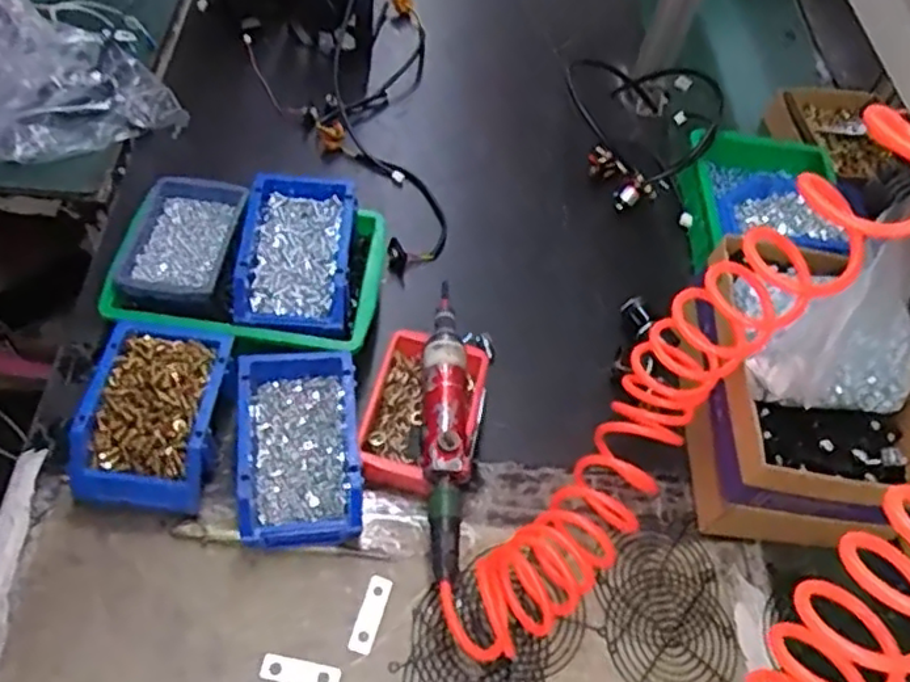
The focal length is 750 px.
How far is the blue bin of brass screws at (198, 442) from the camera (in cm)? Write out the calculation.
Opposite edges: (160, 324), (127, 506)
True span ≈ 16.4 cm
Apparent span = √((160 - 127)² + (506 - 324)²) = 185 px
Depth = focal length · true span / apparent span = 750 · 16.4 / 185 = 66.5 cm
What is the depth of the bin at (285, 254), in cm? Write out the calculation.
Opposite edges: (293, 176), (293, 332)
True span ≈ 15.2 cm
Apparent span = 332 - 176 = 156 px
Depth = focal length · true span / apparent span = 750 · 15.2 / 156 = 73.1 cm
